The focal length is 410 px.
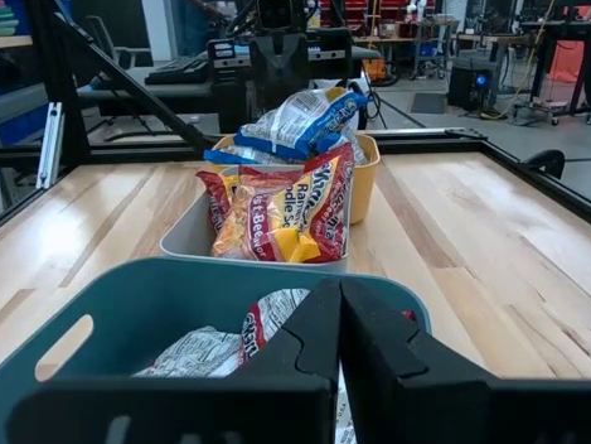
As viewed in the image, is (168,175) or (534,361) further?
(168,175)

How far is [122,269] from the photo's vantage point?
0.913ft

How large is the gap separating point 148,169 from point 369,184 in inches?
17.33

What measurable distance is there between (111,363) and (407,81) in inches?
219.23

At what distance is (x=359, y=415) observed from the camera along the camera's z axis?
3.22 inches

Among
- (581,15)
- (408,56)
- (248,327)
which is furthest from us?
(408,56)

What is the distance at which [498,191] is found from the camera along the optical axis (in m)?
0.610

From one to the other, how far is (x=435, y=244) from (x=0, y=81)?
2.836 ft

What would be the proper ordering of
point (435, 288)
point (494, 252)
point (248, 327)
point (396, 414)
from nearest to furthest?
point (396, 414), point (248, 327), point (435, 288), point (494, 252)

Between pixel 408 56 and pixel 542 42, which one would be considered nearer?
pixel 542 42

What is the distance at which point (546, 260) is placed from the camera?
0.432 metres

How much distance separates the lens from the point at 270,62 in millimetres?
490

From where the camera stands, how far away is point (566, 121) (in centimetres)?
480.3

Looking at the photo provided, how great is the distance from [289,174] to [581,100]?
18.647 feet

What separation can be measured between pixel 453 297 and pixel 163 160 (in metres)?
0.598

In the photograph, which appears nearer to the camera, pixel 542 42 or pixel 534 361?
pixel 534 361

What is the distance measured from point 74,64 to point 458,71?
186.06 inches

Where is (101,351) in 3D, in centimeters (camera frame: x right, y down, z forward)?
(-13.1, 8.8, 27.4)

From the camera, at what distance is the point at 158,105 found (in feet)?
2.354

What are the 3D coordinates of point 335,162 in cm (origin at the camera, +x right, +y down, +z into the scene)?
(3.5, -5.2, 35.4)

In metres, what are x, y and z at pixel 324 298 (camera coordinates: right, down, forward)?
(0.006, 0.017, 0.089)

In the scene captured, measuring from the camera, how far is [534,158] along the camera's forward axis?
25.33 inches

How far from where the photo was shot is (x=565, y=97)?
4905 millimetres
